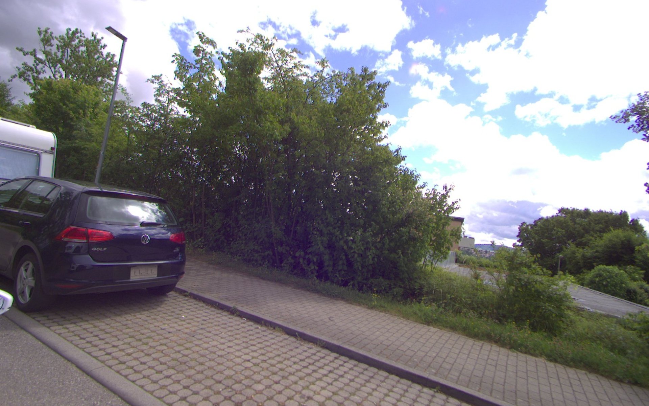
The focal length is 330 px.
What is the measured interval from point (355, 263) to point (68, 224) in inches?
185

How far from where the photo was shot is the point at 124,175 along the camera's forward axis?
41.7 feet

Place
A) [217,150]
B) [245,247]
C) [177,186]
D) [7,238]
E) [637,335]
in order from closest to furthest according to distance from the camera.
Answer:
1. [7,238]
2. [637,335]
3. [245,247]
4. [177,186]
5. [217,150]

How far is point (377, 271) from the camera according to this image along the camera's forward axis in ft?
22.7

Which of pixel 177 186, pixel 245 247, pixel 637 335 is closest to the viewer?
pixel 637 335

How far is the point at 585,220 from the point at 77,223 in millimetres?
58046

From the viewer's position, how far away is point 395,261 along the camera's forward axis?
6.85m

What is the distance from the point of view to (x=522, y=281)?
5907mm

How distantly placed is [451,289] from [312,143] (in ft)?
13.9

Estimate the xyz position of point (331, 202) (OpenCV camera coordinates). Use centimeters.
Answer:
(13, -20, 747)

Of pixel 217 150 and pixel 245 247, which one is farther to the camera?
pixel 217 150

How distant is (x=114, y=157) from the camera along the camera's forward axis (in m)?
11.6

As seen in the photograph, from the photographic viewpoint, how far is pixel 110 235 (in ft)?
12.2

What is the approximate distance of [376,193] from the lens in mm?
6775

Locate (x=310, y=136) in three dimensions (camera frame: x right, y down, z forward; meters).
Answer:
(-0.31, -1.42, 6.51)

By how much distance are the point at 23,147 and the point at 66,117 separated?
272 inches

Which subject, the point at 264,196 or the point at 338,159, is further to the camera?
the point at 264,196

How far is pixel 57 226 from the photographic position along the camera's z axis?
3.55 m

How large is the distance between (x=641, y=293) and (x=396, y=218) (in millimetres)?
33818

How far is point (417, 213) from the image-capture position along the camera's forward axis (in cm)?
692

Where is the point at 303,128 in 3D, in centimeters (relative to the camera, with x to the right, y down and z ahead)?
(-43, -152, 629)

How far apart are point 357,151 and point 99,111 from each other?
39.3 ft
